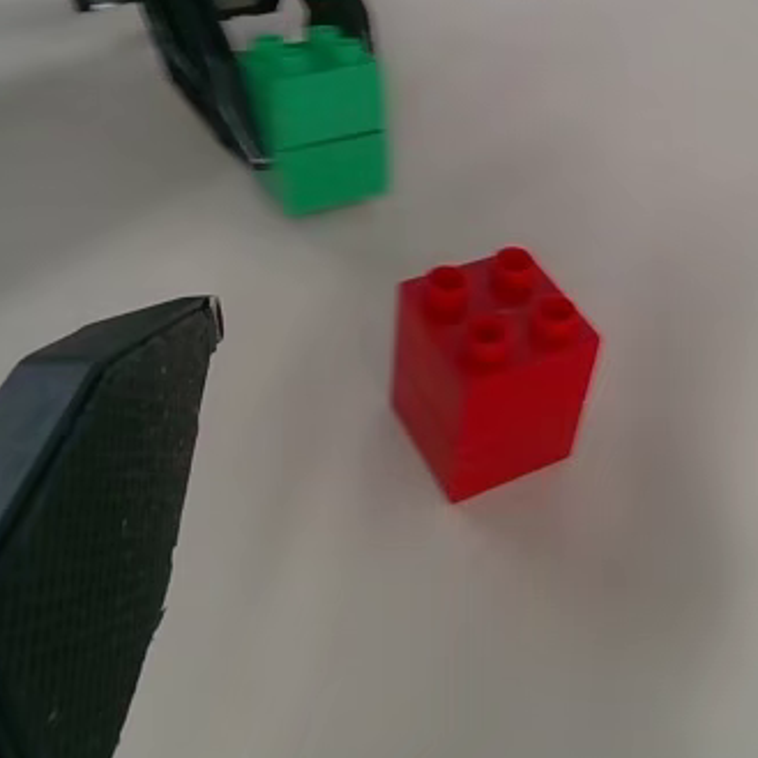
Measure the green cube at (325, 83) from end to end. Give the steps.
Real size: about 3.5 cm
Endpoints: (250, 99), (379, 72)
Size in the image = sqrt((379 - 250)^2 + (99 - 72)^2) = 132 px
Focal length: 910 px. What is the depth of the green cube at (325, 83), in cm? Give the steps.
Depth = focal length * real size / size in the image = 910 * 3.5 / 132 = 24.1 cm
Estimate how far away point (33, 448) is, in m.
0.065
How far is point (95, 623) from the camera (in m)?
0.069
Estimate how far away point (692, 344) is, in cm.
23.7
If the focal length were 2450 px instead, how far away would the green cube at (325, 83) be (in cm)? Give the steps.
Depth = focal length * real size / size in the image = 2450 * 3.5 / 132 = 65.0 cm
